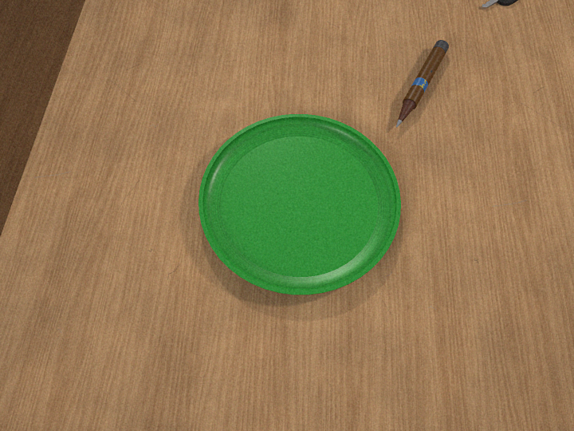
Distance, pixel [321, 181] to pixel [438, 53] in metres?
0.18 m
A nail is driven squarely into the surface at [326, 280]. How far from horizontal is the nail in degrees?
66°
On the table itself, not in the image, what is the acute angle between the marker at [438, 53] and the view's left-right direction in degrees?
61°
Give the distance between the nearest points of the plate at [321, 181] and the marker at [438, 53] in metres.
0.03 m
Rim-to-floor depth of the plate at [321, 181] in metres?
0.01 m
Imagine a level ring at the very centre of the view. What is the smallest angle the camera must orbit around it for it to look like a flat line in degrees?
65°
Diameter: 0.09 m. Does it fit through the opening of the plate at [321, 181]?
yes
